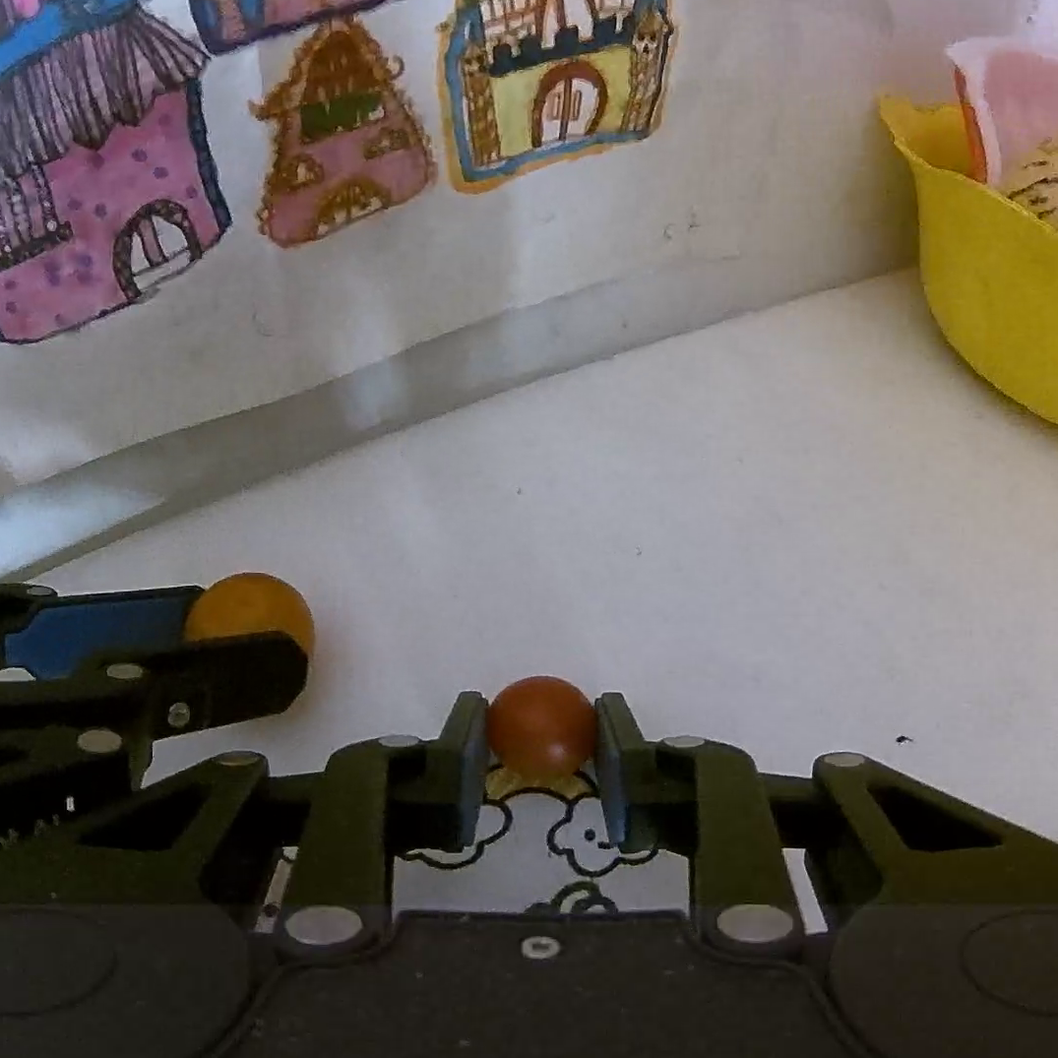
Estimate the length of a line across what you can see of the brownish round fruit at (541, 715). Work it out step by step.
Actual size ≈ 2.0 cm
Endpoints: (541, 676), (541, 780)
Size in pixels = 780 - 676 = 104 px
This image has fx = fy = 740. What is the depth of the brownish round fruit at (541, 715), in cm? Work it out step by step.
Depth = focal length · actual size / size in pixels = 740 · 2.0 / 104 = 14.2 cm
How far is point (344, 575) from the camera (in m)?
0.21
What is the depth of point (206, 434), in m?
0.21
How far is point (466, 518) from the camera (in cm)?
22.3
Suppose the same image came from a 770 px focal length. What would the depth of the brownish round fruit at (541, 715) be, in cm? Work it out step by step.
Depth = focal length · actual size / size in pixels = 770 · 2.0 / 104 = 14.8 cm
